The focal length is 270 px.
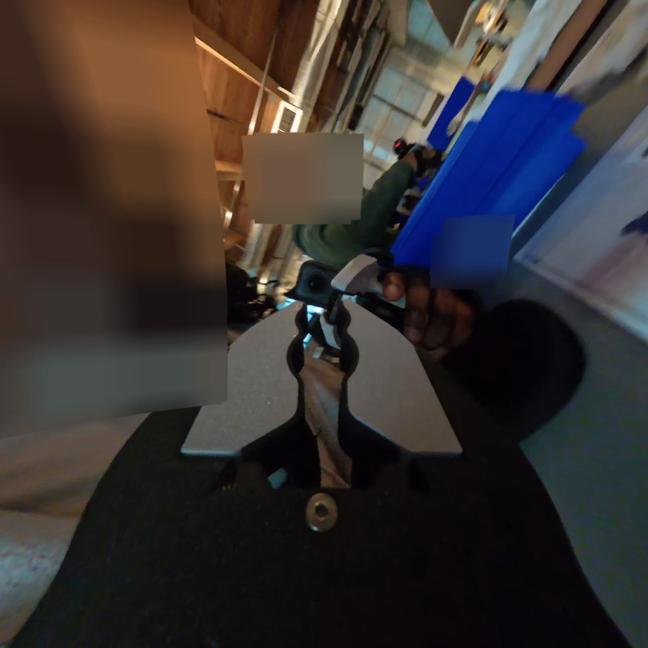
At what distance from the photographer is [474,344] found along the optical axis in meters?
0.255

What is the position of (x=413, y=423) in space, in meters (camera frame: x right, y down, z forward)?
(0.023, 0.025, 0.069)

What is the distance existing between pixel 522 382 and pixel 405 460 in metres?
0.168

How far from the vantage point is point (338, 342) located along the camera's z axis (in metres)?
0.168

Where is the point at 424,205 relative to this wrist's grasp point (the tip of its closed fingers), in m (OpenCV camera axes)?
(0.165, -0.183, 0.302)

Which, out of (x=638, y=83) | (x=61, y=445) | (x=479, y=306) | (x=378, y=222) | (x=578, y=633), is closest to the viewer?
(x=578, y=633)

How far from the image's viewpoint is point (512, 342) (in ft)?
0.692

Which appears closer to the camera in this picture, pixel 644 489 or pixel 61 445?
pixel 644 489

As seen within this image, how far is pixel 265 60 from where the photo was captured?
373.8cm

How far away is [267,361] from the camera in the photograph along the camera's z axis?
0.088 metres

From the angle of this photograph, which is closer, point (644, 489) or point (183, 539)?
point (183, 539)

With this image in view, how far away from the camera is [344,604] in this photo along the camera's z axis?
3.9 centimetres

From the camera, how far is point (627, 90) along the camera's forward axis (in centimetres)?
26.7

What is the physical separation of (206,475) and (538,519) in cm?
6.7

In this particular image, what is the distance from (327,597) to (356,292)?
151 millimetres

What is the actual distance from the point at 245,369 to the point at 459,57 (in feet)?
23.419

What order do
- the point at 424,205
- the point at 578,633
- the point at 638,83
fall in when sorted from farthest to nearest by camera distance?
the point at 424,205
the point at 638,83
the point at 578,633

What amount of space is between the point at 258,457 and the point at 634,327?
20.5 centimetres

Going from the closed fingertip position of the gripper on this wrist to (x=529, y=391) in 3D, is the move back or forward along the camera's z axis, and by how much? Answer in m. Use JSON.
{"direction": "forward", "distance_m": 0.033}

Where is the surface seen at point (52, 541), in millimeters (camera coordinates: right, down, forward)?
(-132, 106, 132)

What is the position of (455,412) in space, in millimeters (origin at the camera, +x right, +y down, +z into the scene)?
(35, 24, 72)

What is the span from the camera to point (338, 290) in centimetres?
15.9

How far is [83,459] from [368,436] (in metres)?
0.199

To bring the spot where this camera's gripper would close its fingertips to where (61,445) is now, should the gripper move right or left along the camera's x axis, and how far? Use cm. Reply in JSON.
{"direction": "left", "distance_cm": 16.5}

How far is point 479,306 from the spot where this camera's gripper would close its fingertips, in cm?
16.1

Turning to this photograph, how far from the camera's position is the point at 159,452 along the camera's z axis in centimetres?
6.3

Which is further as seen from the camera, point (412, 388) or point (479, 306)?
point (479, 306)
